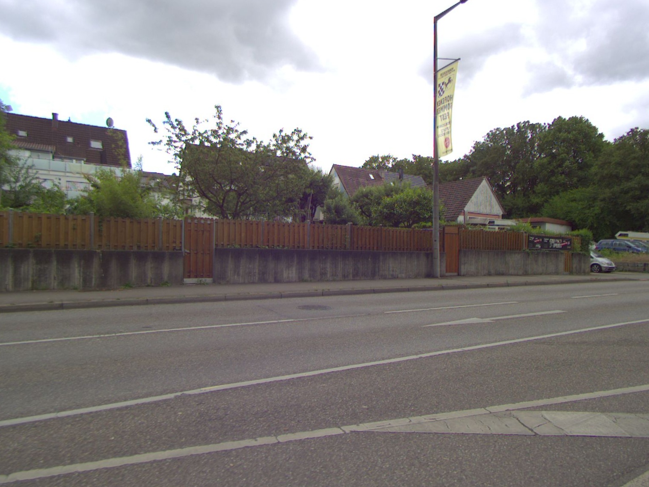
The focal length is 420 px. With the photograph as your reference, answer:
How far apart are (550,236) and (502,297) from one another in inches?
585

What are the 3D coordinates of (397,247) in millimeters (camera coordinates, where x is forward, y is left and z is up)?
(18247, -3085, -176)

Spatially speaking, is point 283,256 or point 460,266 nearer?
point 283,256

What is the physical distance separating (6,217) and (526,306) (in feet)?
43.8

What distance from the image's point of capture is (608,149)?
187ft

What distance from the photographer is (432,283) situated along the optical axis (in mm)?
14892

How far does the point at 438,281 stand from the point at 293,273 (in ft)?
16.9

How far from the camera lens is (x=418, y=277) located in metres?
16.7

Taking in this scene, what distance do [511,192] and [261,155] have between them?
59.7 meters

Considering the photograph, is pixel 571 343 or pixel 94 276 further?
pixel 94 276

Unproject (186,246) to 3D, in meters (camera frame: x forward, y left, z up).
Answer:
(13.03, 4.36, -0.08)

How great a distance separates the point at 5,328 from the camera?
6.49 meters

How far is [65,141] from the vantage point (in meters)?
40.1

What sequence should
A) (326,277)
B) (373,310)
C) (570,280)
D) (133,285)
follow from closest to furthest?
(373,310)
(133,285)
(326,277)
(570,280)

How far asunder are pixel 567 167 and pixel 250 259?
6217 cm

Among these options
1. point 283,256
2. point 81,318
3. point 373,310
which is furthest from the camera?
point 283,256

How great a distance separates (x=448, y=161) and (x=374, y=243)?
213 feet

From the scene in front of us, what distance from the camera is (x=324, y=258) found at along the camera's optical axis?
15.8 metres

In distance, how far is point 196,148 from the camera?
18797 millimetres

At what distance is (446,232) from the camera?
19815 mm

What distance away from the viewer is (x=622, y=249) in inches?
1276

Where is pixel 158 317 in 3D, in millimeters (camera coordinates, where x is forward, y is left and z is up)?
(7717, 3122, -1335)

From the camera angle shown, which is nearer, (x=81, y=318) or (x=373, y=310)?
(x=81, y=318)
